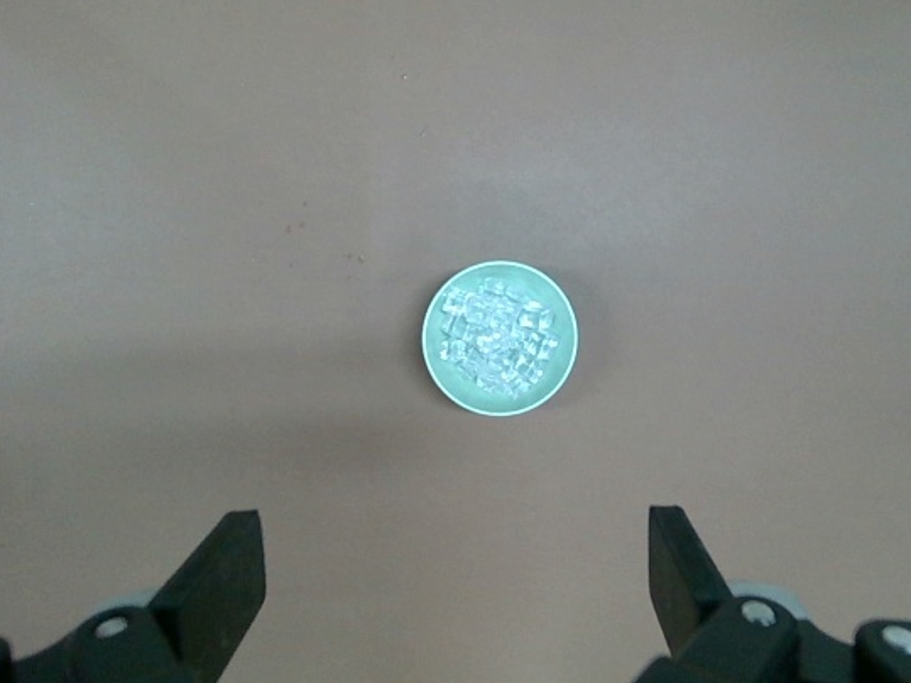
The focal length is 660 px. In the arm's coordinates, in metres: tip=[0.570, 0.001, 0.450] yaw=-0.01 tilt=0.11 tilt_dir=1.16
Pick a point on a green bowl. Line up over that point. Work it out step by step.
Green bowl: pixel (526, 279)
Where the gripper would land: (463, 340)
Error right in the picture ≈ 0.056 m
Error up in the picture ≈ 0.053 m
Picture right, in the arm's axes = (cos(yaw), sin(yaw)) = (cos(-0.01), sin(-0.01)) = (1.000, -0.010)
Picture up, in the arm's axes = (-sin(yaw), cos(yaw)) = (0.010, 1.000)
Move = error right × picture right + error up × picture up = 0.056 × (1.000, -0.010) + 0.053 × (0.010, 1.000) = (0.057, 0.052) m
New position = tip + move = (0.570, 0.001) + (0.057, 0.052) = (0.627, 0.053) m
Length of the move = √(0.057² + 0.052²) = 0.077 m
Lined up before moving (within 0.02 m)? 0.077 ≥ 0.02, so no
